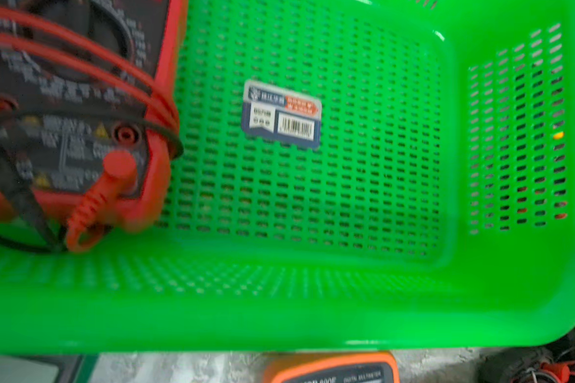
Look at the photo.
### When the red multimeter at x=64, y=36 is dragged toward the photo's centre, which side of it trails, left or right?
left

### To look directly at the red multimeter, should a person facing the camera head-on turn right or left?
right

